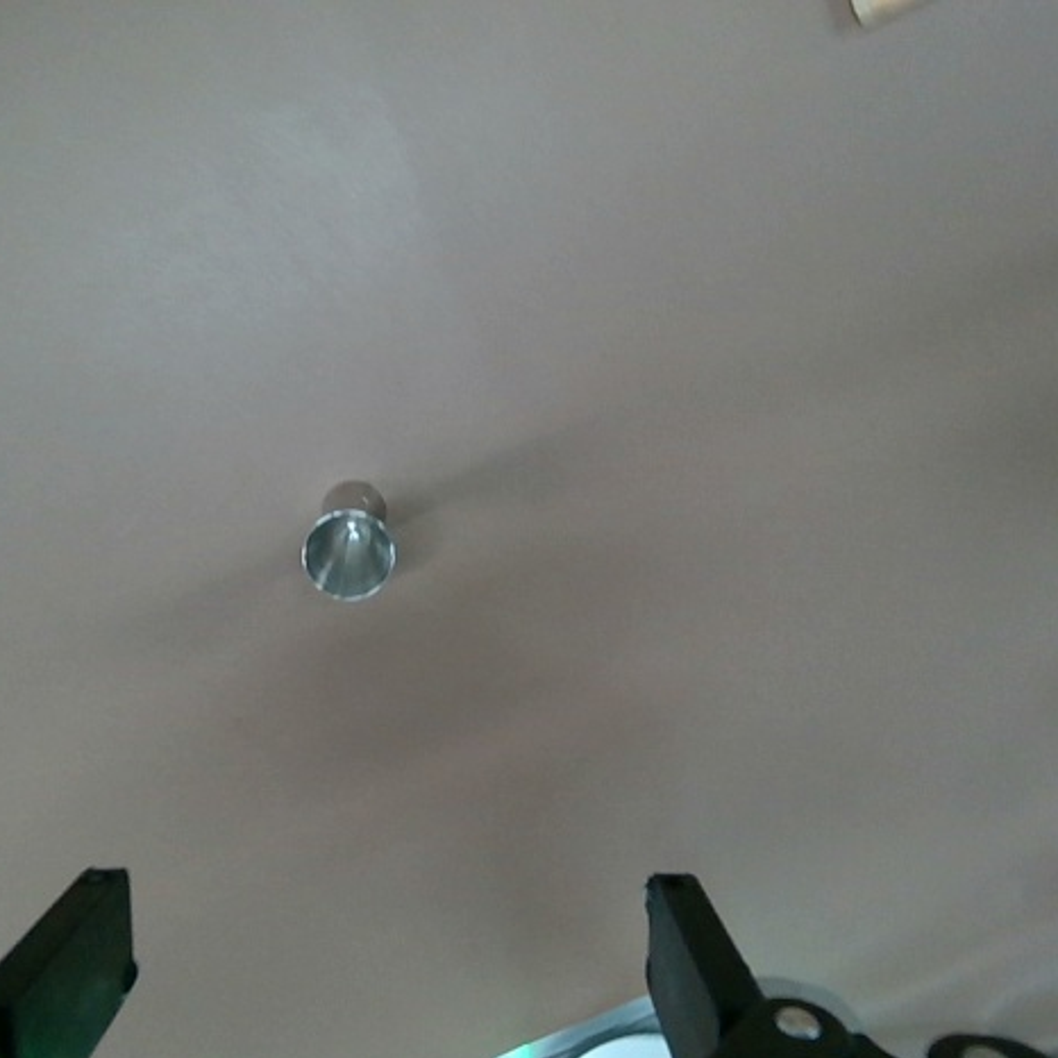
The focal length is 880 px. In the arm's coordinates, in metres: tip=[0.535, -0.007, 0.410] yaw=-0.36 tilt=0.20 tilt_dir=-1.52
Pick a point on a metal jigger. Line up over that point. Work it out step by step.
Metal jigger: at (348, 555)
Spot straight below the gripper: (380, 477)
Offset right in the image ~ -0.019 m
Offset up in the image ~ -0.021 m
Image right, in the arm's axes = (cos(yaw), sin(yaw)) = (cos(-0.36), sin(-0.36)) = (0.936, -0.352)
Image up, in the arm's axes = (-sin(yaw), cos(yaw)) = (0.352, 0.936)
Move = offset right * image right + offset up * image up = -0.019 * (0.936, -0.352) + (-0.021) * (0.352, 0.936) = (-0.025, -0.013) m
Goal = tip + move = (0.535, -0.007) + (-0.025, -0.013) = (0.510, -0.020) m
Distance to move = sqrt((-0.025)**2 + (-0.013)**2) = 0.028 m
Lined up already (within 0.02 m)? 0.028 >= 0.02, so no
